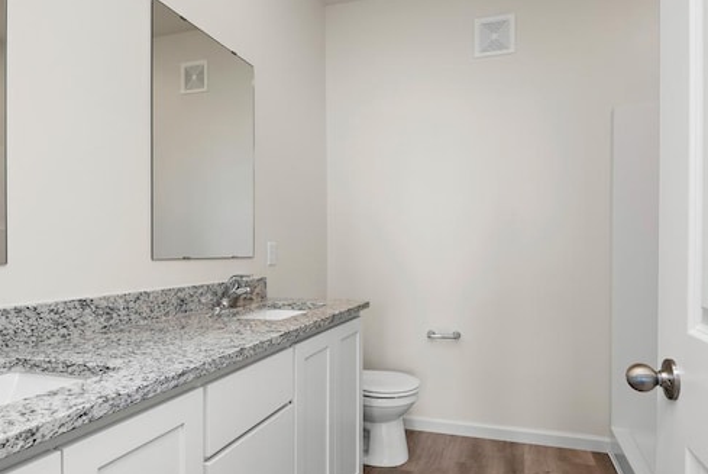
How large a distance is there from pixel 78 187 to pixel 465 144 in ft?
6.54

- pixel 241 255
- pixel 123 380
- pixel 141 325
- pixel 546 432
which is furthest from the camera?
pixel 546 432

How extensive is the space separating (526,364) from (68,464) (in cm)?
234

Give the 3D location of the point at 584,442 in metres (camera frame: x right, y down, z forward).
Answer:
(1.26, 1.12, 2.44)

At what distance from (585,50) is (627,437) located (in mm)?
2042

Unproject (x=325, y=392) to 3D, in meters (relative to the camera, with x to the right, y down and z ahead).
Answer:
(-0.10, 0.55, 1.66)

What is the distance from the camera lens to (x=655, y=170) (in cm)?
222

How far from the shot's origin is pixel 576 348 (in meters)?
2.47

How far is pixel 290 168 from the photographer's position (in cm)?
255

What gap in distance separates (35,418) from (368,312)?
2321 millimetres

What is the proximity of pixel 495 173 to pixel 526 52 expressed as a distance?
2.29ft

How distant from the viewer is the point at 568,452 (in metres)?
2.42

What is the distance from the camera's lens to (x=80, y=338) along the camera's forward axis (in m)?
1.31

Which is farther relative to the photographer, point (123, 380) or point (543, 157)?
point (543, 157)

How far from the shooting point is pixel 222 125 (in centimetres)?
201

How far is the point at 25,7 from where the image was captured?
1236mm

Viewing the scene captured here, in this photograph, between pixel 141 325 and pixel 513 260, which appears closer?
pixel 141 325

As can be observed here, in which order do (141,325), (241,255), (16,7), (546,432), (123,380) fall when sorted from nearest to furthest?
(123,380)
(16,7)
(141,325)
(241,255)
(546,432)

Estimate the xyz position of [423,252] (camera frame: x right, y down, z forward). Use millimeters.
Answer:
(426, 96, 2777)

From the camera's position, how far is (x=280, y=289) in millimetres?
2427

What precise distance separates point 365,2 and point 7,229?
2450 mm

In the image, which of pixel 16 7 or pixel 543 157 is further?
pixel 543 157

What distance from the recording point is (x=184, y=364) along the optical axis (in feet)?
3.21
